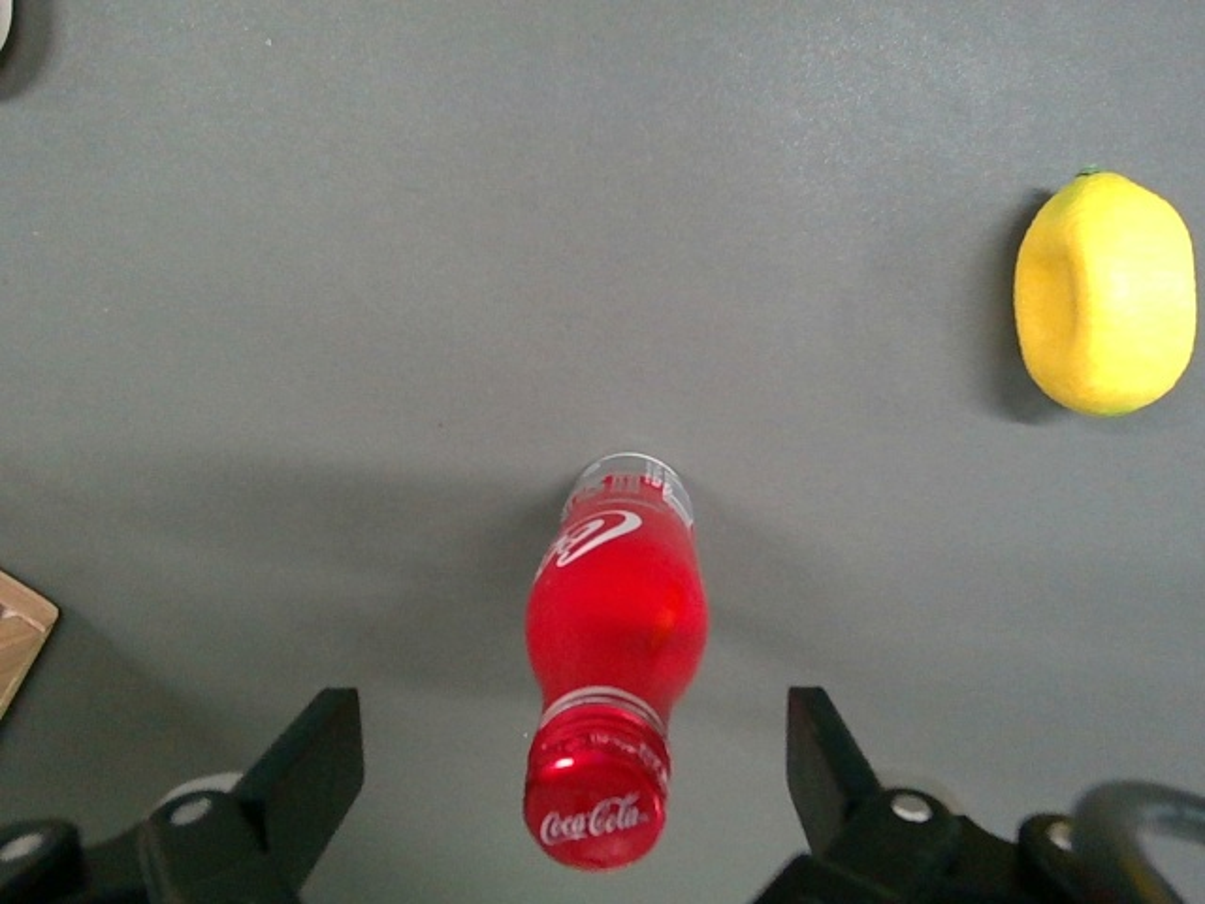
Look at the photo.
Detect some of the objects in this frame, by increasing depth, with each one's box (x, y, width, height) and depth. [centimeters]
1. red coca-cola bottle: [525, 454, 183, 416], 17.1 cm
2. yellow lemon: [1015, 170, 181, 246], 24.0 cm
3. brown wooden block: [0, 571, 58, 148], 31.5 cm

